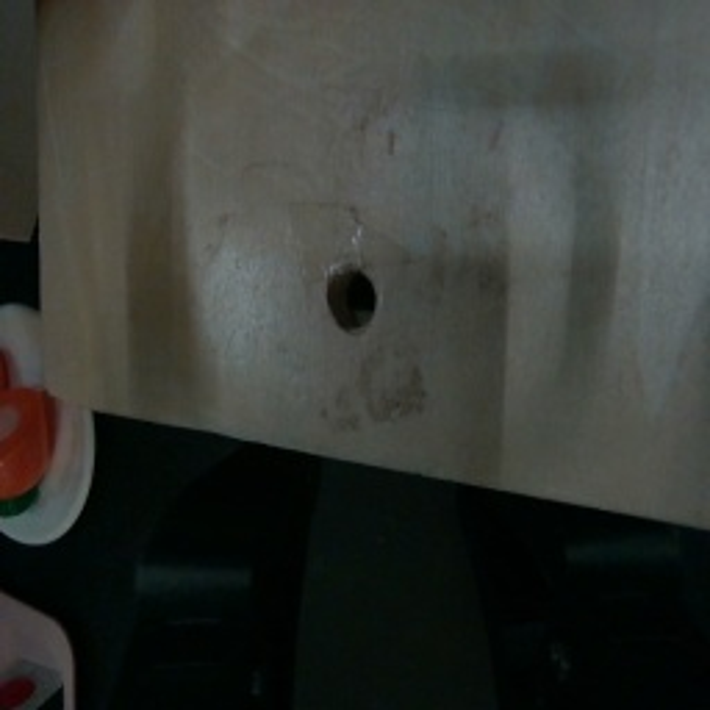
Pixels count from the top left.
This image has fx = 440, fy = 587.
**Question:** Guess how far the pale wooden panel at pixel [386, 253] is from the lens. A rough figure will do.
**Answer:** 0.07 m

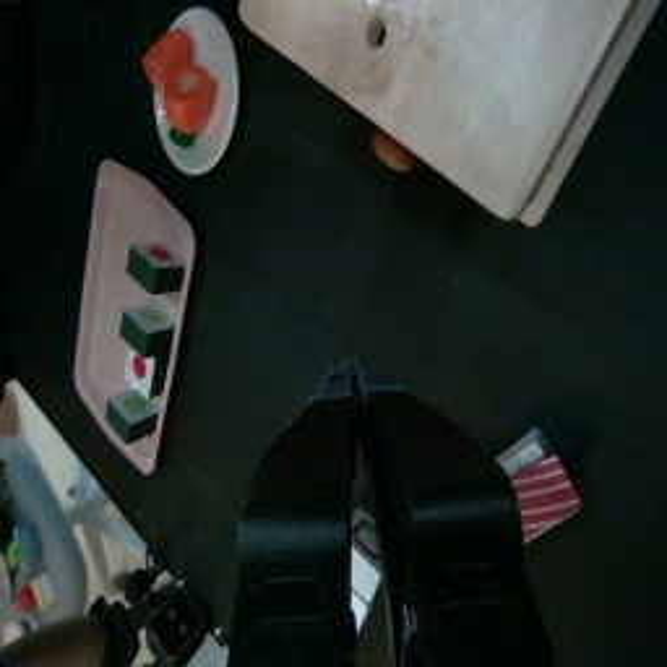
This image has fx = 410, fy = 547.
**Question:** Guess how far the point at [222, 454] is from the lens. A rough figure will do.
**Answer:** 0.40 m

